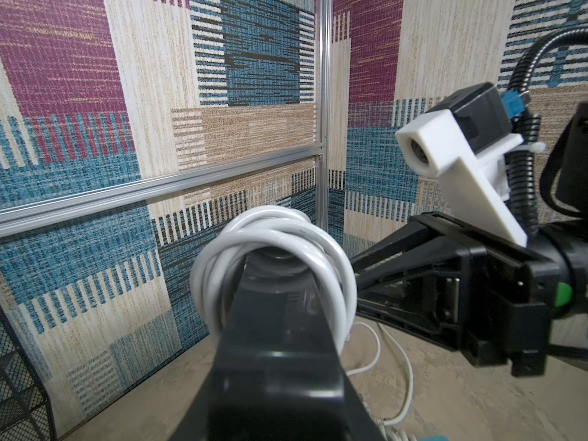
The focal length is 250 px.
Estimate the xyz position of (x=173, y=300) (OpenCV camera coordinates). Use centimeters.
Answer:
(-26.8, 16.5, 53.1)

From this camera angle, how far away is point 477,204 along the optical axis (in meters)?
0.160

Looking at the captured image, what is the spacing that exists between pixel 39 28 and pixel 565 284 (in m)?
0.548

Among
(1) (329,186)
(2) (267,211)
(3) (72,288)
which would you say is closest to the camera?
(2) (267,211)

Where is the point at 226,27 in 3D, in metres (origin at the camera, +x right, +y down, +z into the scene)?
(-0.140, -0.371, 0.488)

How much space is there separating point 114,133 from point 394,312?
1.481 feet

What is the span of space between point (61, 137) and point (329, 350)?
0.447m

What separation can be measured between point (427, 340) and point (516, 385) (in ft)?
1.724

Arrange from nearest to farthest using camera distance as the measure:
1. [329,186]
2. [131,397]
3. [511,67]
[131,397]
[511,67]
[329,186]

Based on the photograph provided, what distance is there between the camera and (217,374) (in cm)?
6.3

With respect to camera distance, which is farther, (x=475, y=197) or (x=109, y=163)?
(x=109, y=163)

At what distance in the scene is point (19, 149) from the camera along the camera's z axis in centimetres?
29.2

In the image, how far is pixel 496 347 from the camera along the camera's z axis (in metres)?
0.153

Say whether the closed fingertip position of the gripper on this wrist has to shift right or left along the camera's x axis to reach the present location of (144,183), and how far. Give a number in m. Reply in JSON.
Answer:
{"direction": "left", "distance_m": 0.249}

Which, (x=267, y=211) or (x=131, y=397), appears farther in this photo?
(x=131, y=397)

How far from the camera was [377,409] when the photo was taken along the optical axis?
46.6cm

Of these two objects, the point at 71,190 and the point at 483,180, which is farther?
the point at 71,190

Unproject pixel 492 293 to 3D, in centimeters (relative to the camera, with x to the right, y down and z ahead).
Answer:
(11.3, 3.9, 15.1)

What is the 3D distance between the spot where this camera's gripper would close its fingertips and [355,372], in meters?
0.510

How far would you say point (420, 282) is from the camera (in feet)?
0.582

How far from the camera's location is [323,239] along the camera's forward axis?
0.397 ft

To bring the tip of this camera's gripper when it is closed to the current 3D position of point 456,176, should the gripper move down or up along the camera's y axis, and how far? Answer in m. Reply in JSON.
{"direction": "up", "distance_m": 0.073}

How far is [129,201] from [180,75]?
9.20 inches

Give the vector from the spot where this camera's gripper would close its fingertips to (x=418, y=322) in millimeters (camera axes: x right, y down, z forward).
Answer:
(88, 14, 74)

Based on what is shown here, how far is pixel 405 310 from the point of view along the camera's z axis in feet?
0.571

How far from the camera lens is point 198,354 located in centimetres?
55.8

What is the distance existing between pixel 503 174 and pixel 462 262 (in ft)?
0.184
